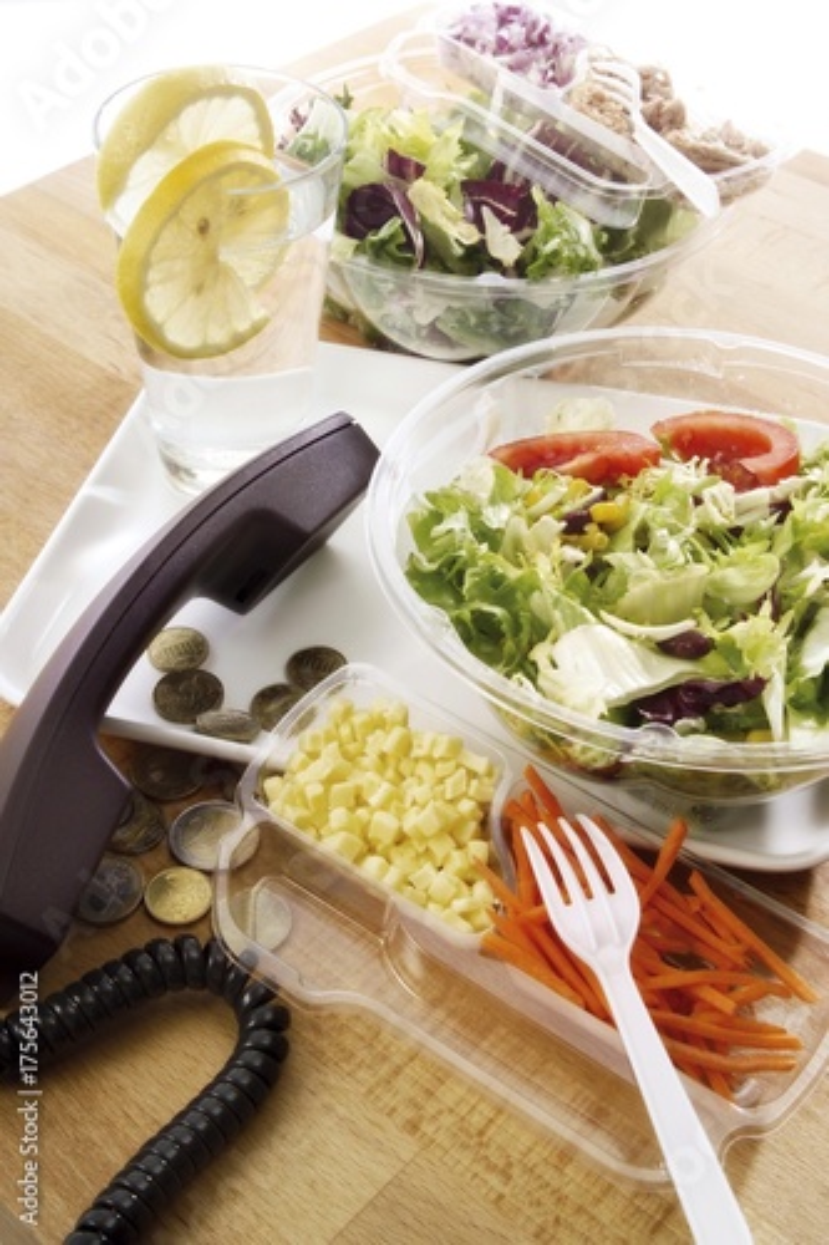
Does the pile of coins at [190, 783] lie beyond 300 millimetres of the camera? Write 1 for yes and 0 for no.

1

Does the drinking glass lie beyond 1300 millimetres of the camera? Write 1 for yes and 0 for no.

0

Does point [591, 668] lie beyond 300 millimetres of the camera? Write 1 for yes and 0 for no.

1

Does the clear plastic salad bowl at [489, 285] lie beyond 670 millimetres of the camera? Write 1 for yes and 0 for no.

1

Does point [257, 195] lie beyond 1300 millimetres of the camera? Write 1 for yes and 0 for no.

0

